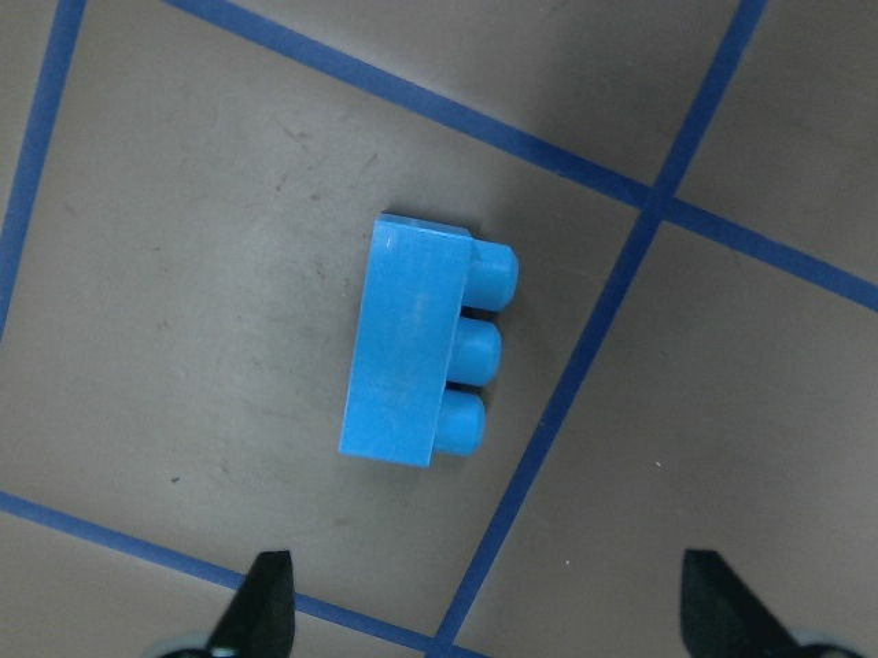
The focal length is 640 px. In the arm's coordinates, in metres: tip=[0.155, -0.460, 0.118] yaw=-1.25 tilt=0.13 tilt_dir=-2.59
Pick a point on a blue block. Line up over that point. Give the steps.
Blue block: pixel (428, 270)
Spot straight below the gripper: (466, 412)
Error right in the picture ≈ -0.014 m
Error up in the picture ≈ 0.059 m
Picture right, in the arm's axes = (cos(yaw), sin(yaw)) = (cos(-1.25), sin(-1.25)) = (0.315, -0.949)
Picture up, in the arm's axes = (-sin(yaw), cos(yaw)) = (0.949, 0.315)
Move = error right · picture right + error up · picture up = -0.014 · (0.315, -0.949) + 0.059 · (0.949, 0.315) = (0.052, 0.032) m
Target = tip + move = (0.155, -0.460) + (0.052, 0.032) = (0.207, -0.428) m
Distance to move = √(0.052² + 0.032²) = 0.061 m
Lined up before moving (within 0.02 m)? 0.061 ≥ 0.02, so no
